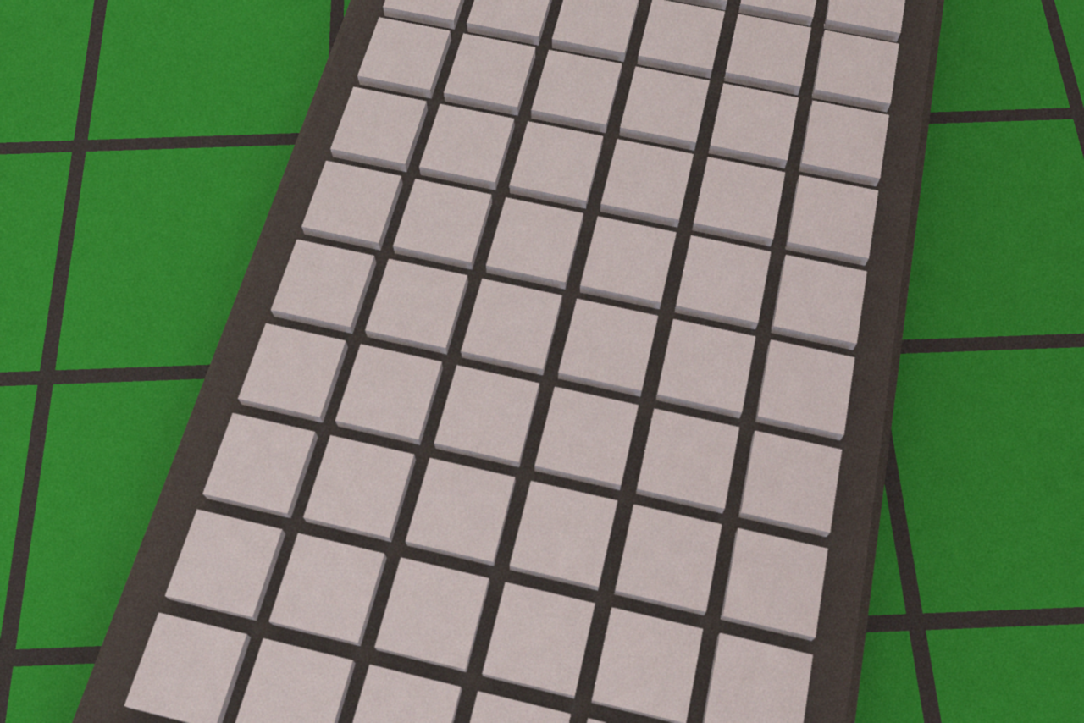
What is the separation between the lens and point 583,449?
0.695 feet

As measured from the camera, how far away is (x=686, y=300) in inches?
8.82

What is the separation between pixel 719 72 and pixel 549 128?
0.133 ft

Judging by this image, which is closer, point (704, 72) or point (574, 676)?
point (574, 676)

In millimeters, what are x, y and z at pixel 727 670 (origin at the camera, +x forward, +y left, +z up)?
(196, -31, -52)

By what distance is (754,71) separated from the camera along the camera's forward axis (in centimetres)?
24.6

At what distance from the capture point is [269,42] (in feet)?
0.886

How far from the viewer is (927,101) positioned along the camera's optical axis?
0.248m

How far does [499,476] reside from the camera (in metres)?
0.210

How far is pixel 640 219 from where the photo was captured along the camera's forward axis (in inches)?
9.24

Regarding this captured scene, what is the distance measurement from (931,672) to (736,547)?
4.5 centimetres

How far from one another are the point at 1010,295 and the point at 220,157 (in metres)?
0.174

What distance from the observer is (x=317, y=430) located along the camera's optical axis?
0.216m

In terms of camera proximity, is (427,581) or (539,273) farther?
(539,273)

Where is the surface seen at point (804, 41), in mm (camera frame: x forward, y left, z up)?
(249, -57, 69)

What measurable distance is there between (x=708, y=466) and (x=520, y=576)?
39 millimetres

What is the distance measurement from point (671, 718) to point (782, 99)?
129 millimetres

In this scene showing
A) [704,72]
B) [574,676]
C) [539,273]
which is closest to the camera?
[574,676]

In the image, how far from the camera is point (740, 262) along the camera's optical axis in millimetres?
227

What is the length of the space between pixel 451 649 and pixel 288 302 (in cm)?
7.4

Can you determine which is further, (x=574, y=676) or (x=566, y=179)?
(x=566, y=179)

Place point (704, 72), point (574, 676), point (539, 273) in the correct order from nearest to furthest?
point (574, 676) → point (539, 273) → point (704, 72)

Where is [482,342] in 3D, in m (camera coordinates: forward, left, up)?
(0.220, 0.011, 0.004)
